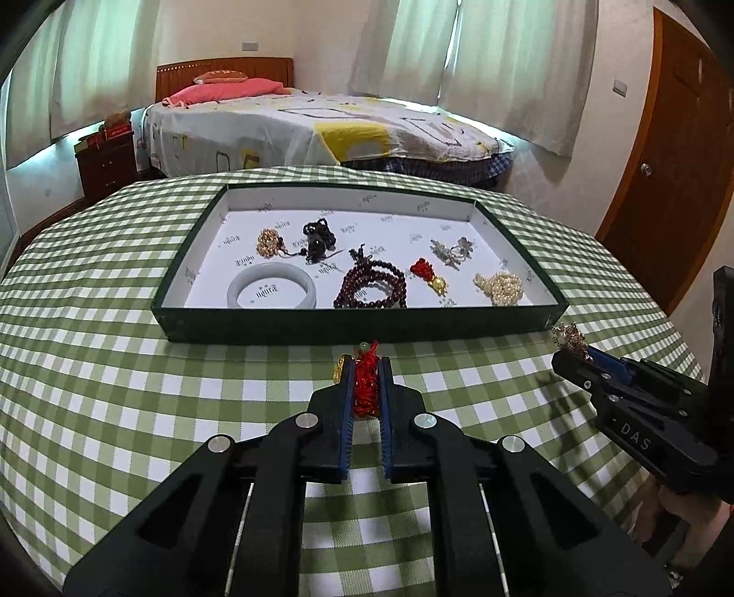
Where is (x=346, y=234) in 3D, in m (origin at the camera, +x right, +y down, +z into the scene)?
(-0.023, -0.066, 0.298)

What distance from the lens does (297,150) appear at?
508 millimetres

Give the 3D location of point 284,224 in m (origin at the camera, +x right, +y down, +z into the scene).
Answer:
(-0.092, -0.080, 0.299)

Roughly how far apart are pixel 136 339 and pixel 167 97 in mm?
2233

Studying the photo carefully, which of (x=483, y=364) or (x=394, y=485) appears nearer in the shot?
(x=394, y=485)

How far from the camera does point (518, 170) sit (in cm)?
144.2

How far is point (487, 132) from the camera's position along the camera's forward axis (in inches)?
55.58

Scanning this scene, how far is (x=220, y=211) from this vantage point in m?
0.28

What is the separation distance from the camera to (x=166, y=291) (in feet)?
0.53

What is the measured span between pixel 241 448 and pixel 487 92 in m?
1.85

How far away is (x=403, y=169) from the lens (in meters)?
0.71

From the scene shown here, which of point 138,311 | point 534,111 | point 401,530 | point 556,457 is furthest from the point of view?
point 534,111

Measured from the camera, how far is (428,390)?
0.17 metres

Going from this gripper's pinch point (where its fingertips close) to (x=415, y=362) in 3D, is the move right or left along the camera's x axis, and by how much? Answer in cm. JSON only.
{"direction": "right", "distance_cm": 3.3}

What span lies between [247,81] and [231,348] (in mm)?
2286

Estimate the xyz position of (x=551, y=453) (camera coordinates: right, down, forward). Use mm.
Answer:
(126, 107, 141)

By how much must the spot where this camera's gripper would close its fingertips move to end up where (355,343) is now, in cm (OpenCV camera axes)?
(-0.8, -0.2, 6.2)

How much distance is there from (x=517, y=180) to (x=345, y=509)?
185.1cm

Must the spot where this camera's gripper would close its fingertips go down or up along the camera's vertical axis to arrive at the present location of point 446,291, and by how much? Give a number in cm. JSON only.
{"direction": "up", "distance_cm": 3.9}

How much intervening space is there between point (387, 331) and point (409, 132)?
0.69 meters

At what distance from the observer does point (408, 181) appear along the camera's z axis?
1.763ft

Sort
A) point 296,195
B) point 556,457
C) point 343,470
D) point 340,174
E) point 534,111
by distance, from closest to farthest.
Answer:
point 343,470 < point 556,457 < point 296,195 < point 340,174 < point 534,111

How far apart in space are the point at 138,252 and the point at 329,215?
230 mm

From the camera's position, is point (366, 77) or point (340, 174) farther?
point (366, 77)

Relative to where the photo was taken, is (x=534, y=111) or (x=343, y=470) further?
(x=534, y=111)

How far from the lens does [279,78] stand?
2.04 metres

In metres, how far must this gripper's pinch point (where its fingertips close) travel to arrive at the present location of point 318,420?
0.06
